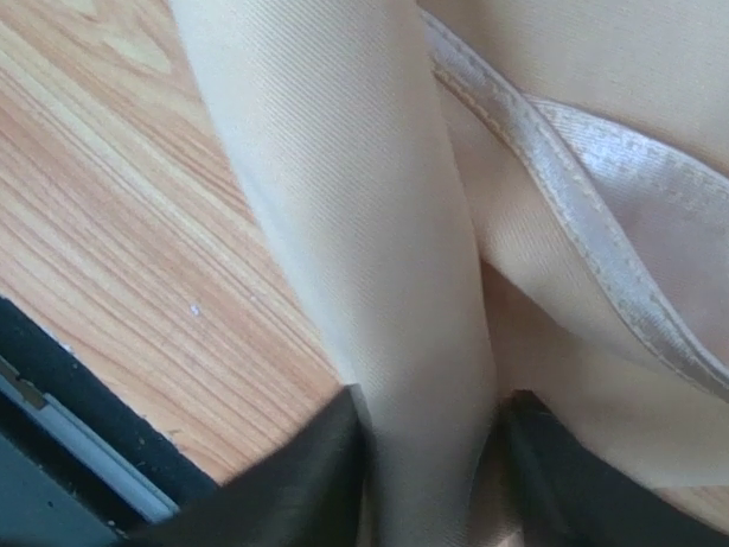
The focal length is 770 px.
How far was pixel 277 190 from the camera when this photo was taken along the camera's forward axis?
12.1cm

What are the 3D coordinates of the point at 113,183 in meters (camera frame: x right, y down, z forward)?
(-0.056, -0.020, 0.180)

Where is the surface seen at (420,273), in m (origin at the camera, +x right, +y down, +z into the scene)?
(0.009, 0.000, 0.121)

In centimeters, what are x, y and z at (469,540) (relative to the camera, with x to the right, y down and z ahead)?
(2.1, 5.2, 14.4)

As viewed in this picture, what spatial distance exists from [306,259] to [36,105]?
9.3 cm

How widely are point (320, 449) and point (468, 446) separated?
0.04 meters

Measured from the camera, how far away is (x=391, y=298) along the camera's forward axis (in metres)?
0.12

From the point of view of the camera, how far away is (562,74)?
0.429ft

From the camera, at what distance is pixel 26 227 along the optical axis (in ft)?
0.64

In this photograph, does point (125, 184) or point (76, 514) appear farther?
point (76, 514)

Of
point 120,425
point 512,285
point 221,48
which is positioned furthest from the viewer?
point 120,425

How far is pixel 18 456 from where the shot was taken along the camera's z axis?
0.22 meters

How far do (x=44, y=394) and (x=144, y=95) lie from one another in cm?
10.1

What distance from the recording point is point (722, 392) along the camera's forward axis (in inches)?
4.85

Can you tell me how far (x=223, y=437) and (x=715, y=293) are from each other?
0.12m

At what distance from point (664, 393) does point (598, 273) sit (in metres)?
0.03

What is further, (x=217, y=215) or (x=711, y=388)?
(x=217, y=215)

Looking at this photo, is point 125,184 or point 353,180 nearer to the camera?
point 353,180

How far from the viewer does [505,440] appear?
5.12 inches

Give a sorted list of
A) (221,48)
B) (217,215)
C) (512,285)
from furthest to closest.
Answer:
(217,215), (512,285), (221,48)

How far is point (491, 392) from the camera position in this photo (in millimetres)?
136

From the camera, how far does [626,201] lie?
126 millimetres

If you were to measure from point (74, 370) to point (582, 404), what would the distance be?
0.14 metres
